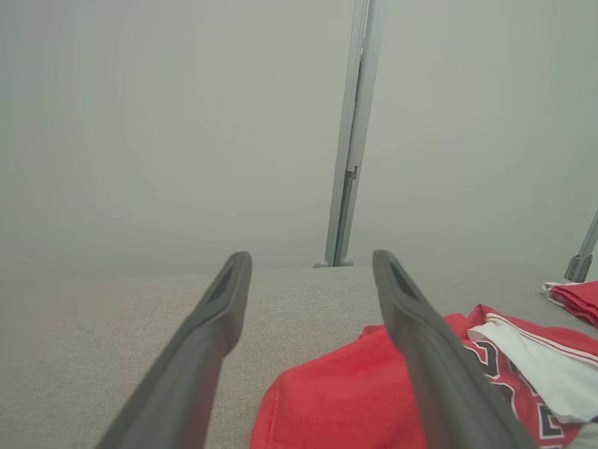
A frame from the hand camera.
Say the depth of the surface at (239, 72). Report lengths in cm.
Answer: 64.0 cm, roughly.
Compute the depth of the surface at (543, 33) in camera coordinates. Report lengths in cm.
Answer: 75.6 cm or so.
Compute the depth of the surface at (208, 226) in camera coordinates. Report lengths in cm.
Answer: The camera is 72.5 cm from the surface at (208, 226).
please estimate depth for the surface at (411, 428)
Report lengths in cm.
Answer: Its depth is about 20.0 cm.
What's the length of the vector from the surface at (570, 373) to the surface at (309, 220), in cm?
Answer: Best guess: 59.6 cm.
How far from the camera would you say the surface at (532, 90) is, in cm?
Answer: Close to 80.2 cm.
